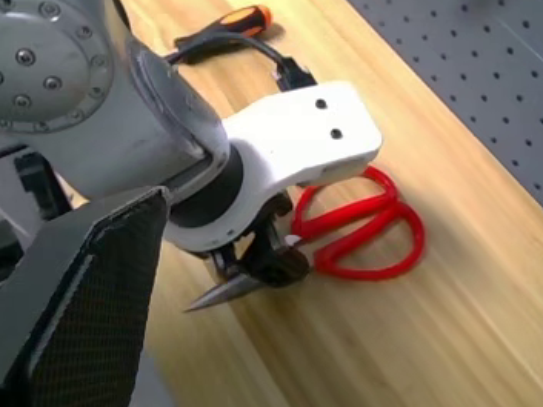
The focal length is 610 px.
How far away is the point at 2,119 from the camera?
0.209 m

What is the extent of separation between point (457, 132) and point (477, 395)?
0.208 meters

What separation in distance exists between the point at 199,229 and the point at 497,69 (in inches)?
10.22

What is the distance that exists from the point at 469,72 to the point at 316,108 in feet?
0.634

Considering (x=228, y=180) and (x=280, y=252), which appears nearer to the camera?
(x=228, y=180)

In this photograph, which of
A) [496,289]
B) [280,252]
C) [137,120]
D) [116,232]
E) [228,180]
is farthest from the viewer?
[496,289]

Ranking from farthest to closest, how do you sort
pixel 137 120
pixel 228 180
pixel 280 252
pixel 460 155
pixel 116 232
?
1. pixel 460 155
2. pixel 280 252
3. pixel 228 180
4. pixel 137 120
5. pixel 116 232

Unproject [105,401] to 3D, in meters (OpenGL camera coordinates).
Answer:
(-0.020, -0.024, -0.078)

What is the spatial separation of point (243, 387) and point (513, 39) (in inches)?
11.39

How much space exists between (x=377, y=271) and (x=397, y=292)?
1.9 cm

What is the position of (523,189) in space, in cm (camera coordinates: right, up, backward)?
(19.5, 1.1, -45.4)

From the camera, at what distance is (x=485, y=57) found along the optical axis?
0.433 m

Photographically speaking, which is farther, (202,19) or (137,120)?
(202,19)

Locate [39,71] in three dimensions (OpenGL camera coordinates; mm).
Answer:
(-73, 43, -196)

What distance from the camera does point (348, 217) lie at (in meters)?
0.421

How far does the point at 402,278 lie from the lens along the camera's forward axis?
0.405m

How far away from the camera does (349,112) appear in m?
0.320

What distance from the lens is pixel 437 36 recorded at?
1.530 ft

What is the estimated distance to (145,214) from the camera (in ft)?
0.304

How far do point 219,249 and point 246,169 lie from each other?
62mm

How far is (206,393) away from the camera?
1.171 feet

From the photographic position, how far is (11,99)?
0.202 m

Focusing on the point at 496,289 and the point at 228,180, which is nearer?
the point at 228,180
